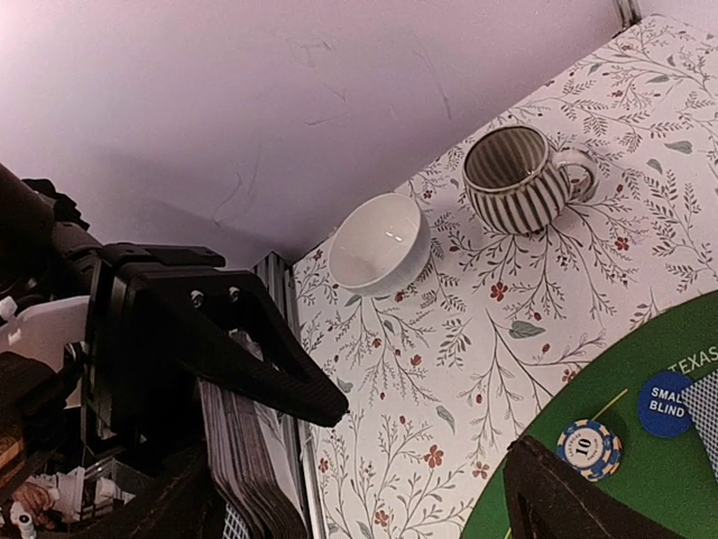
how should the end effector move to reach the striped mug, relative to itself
0.132m right; 0.023m up; 0.233m forward
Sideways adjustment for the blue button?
0.212m right
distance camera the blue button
0.195m
